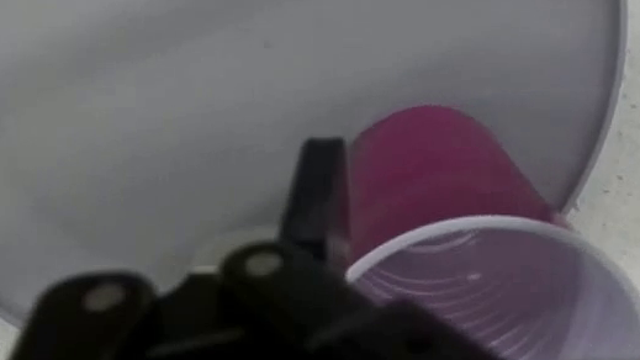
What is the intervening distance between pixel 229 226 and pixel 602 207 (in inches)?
5.57

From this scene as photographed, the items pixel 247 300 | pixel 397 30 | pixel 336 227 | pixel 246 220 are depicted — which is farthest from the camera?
pixel 246 220

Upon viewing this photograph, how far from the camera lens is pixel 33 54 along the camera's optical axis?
1.029 ft

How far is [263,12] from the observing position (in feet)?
1.01

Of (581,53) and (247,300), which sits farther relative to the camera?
(581,53)

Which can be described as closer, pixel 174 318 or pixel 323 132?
pixel 174 318

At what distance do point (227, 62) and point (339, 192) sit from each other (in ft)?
0.60

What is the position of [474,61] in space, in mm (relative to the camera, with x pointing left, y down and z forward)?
(-55, -42, 315)

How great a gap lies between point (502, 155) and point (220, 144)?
0.334 feet

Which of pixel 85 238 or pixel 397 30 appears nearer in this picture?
pixel 397 30

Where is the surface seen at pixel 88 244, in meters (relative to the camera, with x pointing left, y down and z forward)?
(0.083, 0.022, 0.343)

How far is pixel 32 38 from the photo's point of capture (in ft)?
1.02

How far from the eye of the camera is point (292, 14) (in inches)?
12.16

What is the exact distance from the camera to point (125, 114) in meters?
0.32

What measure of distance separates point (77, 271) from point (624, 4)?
21.8 cm

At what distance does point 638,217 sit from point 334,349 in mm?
277

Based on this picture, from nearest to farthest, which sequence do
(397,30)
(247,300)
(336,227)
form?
(247,300)
(336,227)
(397,30)

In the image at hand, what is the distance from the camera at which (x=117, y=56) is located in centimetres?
31.5

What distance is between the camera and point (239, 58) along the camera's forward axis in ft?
1.03

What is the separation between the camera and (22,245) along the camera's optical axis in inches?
13.40

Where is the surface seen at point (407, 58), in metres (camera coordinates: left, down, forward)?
(-0.031, -0.043, 0.315)

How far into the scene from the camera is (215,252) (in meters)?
0.34
